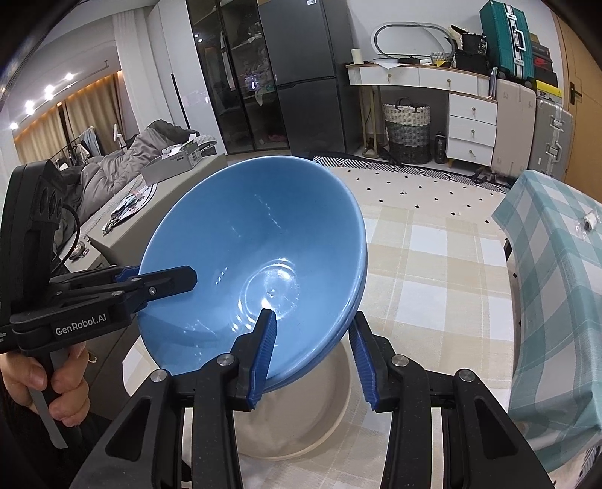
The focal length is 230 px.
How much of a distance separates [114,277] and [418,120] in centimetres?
167.8

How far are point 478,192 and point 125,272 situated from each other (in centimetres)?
158.2

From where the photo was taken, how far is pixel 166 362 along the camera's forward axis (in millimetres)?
121

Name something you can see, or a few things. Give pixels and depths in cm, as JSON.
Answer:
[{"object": "pale beige bowl", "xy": [301, 414], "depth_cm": 21.7}, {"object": "beige checked tablecloth", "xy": [433, 282], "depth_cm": 32.9}]

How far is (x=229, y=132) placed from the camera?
1.961 meters

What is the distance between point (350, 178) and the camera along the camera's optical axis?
138.7cm

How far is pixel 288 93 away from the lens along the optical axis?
1.400m

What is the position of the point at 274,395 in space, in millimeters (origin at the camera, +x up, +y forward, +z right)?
(-161, 237, -44)

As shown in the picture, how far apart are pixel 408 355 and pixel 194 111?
8.885 feet

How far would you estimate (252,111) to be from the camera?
1708 mm

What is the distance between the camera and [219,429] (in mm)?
45

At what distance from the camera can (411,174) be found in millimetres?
1335

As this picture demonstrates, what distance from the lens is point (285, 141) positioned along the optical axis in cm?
185.2

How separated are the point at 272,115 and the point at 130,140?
2.190m

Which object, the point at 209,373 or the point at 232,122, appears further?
the point at 232,122

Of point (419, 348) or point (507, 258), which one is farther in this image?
point (507, 258)

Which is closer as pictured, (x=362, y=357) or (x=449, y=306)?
(x=362, y=357)

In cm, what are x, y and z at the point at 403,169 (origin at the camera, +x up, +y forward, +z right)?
(61.6, 139.8, 62.8)
